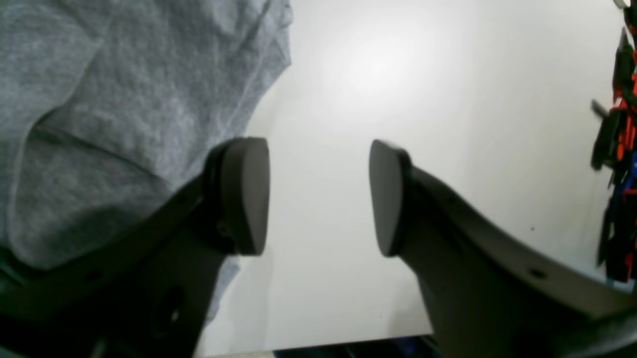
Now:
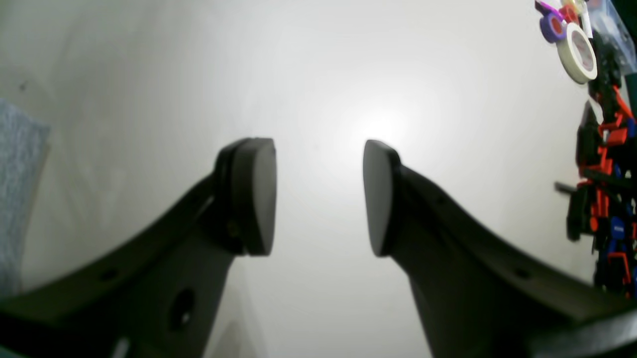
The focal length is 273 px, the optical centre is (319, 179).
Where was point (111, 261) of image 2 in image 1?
on the gripper
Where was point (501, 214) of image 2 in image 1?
[530, 122]
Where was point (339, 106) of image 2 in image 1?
out of view
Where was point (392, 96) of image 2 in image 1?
out of view
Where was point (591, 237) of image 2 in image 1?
[611, 171]
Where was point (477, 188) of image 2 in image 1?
[512, 84]
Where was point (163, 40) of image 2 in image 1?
out of view
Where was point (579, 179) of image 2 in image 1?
[614, 105]
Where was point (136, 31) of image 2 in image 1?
out of view
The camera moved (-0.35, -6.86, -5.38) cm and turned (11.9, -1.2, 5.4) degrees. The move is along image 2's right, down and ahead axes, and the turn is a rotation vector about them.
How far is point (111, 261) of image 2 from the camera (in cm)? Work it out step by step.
In image 1: it moves with the camera, so can't triangulate
Depth ~ 5.8 cm
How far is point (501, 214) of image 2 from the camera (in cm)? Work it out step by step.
In image 1: (530, 122)
Lens distortion: small
Corrected for the turn = (530, 122) rotated by (-11.9, 1.2, -5.4) degrees = (529, 159)
Shift in y = 159 - 214 = -55 px
Pixels from centre = 159 - 179 = -20 px
Depth = (focal length * move down - pixels from centre * move ahead) / shift = (273 * (-6.86) - (-20) * (-5.38)) / (-55) = (-1872.78 - 107.6) / (-55) = -1980.38 / (-55) = 36.0 cm
